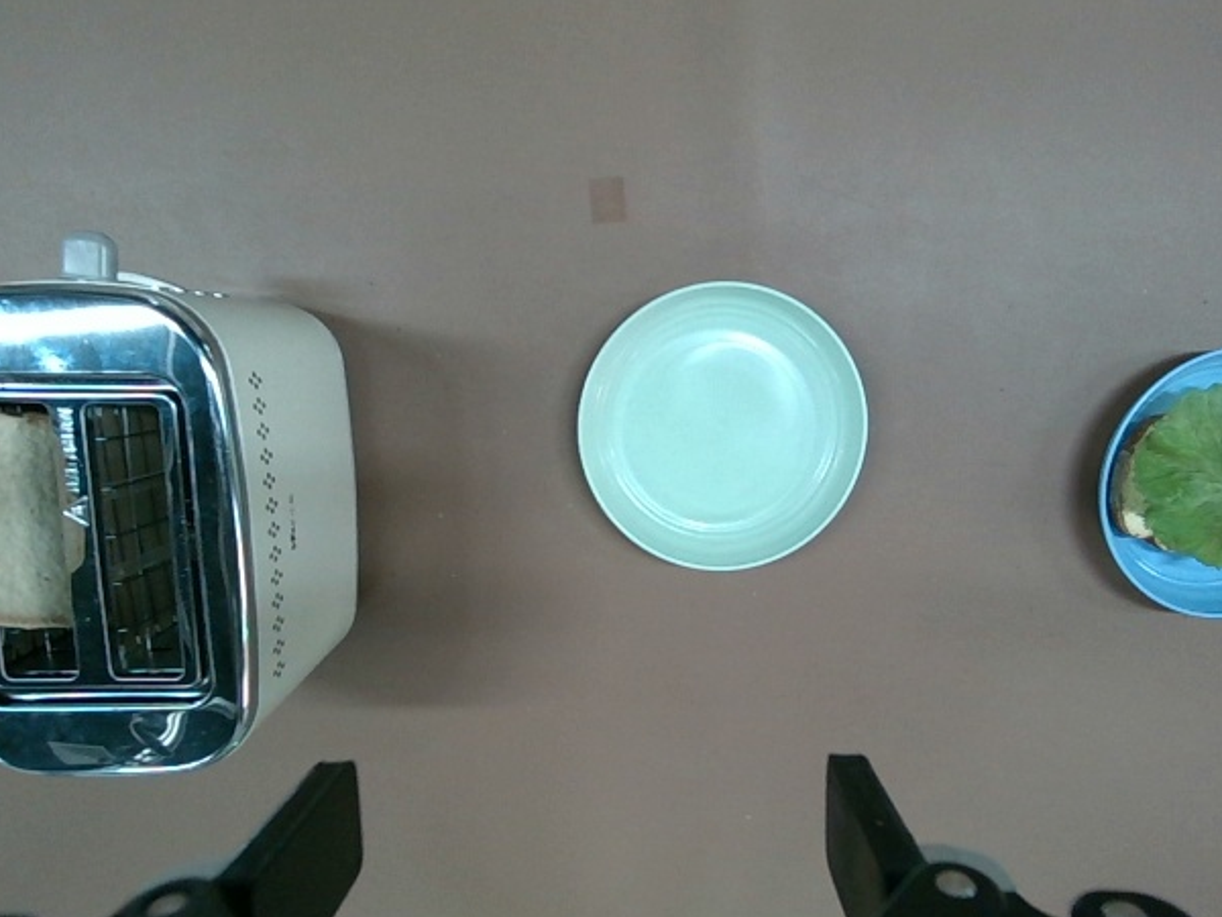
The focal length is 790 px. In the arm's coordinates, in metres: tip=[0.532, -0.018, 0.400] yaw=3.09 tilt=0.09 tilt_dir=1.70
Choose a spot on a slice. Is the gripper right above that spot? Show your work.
Slice: pixel (31, 520)
Spot straight below the gripper: (623, 465)
Offset right in the picture ≈ -0.288 m
Offset up in the picture ≈ 0.009 m (measured parallel to the ground, though from here the point appears below the landing spot)
Picture right, in the arm's axes = (cos(yaw), sin(yaw)) = (cos(3.09), sin(3.09)) = (-0.999, 0.052)
Picture up, in the arm's axes = (-sin(yaw), cos(yaw)) = (-0.052, -0.999)
Move = offset right · picture right + offset up · picture up = -0.288 · (-0.999, 0.052) + 0.009 · (-0.052, -0.999) = (0.287, -0.024) m
Target = tip + move = (0.532, -0.018) + (0.287, -0.024) = (0.819, -0.042) m
Length of the move = √(0.287² + (-0.024)²) = 0.288 m
Lined up (within 0.02 m)? 0.288 ≥ 0.02, so no
